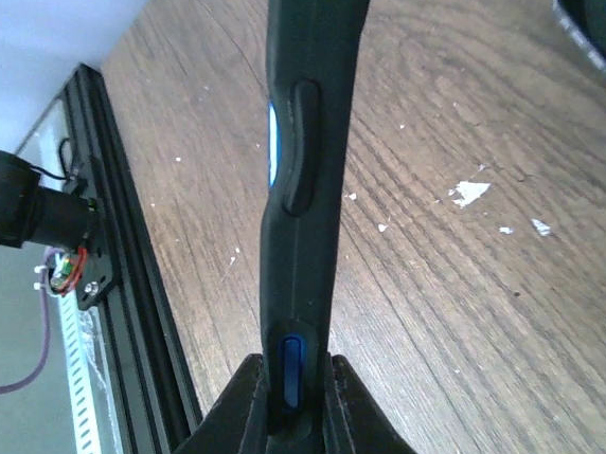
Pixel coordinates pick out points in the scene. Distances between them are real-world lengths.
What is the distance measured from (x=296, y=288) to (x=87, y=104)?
2.028 ft

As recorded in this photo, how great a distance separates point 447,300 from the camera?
0.782 feet

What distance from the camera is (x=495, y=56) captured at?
0.258 meters

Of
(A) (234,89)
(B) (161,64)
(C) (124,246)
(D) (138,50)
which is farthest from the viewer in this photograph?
(D) (138,50)

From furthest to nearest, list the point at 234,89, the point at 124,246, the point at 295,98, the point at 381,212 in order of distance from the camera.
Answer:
1. the point at 124,246
2. the point at 234,89
3. the point at 381,212
4. the point at 295,98

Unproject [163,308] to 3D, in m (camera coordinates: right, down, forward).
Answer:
(-0.129, 0.076, 0.378)

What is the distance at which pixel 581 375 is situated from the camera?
7.72 inches

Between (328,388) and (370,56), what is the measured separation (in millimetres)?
292

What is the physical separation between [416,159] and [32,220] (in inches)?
14.78

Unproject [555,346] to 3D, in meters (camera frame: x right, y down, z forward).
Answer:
(0.123, 0.059, 0.204)

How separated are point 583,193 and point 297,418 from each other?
210 mm

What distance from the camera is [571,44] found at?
0.771 ft

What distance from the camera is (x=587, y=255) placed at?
0.206 m

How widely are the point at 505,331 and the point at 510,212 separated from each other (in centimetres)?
6.5

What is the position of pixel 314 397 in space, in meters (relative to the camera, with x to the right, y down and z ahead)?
(0.002, 0.031, 0.075)

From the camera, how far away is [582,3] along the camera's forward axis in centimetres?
22.8

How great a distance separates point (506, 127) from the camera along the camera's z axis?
243 mm

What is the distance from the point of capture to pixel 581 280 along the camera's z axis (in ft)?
0.673

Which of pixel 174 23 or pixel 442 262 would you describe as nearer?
pixel 442 262

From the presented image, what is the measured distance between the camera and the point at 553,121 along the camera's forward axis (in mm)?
231

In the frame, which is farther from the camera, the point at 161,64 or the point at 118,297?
the point at 161,64

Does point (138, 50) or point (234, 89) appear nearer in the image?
point (234, 89)

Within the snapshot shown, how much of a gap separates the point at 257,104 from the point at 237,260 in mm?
143
